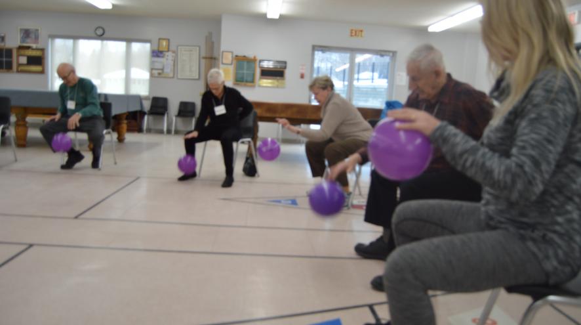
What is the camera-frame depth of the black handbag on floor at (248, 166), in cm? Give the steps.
Edge pixels: (250, 156), (250, 177)
True size across the line of sight ≈ 24.4 cm
Apparent size = 177 − 156 = 21 px
Focal length ≈ 420 px
Depth = focal length × true size / apparent size = 420 × 24.4 / 21 = 488.0 cm
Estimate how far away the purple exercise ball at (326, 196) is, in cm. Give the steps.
Edge pixels: (308, 198), (345, 198)
True size across the line of sight ≈ 16.7 cm
Apparent size = 345 − 308 = 37 px
Depth = focal length × true size / apparent size = 420 × 16.7 / 37 = 189.6 cm
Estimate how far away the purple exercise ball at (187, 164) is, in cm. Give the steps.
Edge pixels: (186, 154), (187, 174)
True size across the line of sight ≈ 20.8 cm
Apparent size = √((187 − 186)² + (174 − 154)²) = 20 px
Depth = focal length × true size / apparent size = 420 × 20.8 / 20 = 436.8 cm
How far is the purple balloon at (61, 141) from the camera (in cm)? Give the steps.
Edge pixels: (51, 142), (72, 142)
True size across the line of sight ≈ 23.0 cm
Apparent size = 72 − 51 = 21 px
Depth = focal length × true size / apparent size = 420 × 23.0 / 21 = 460.0 cm
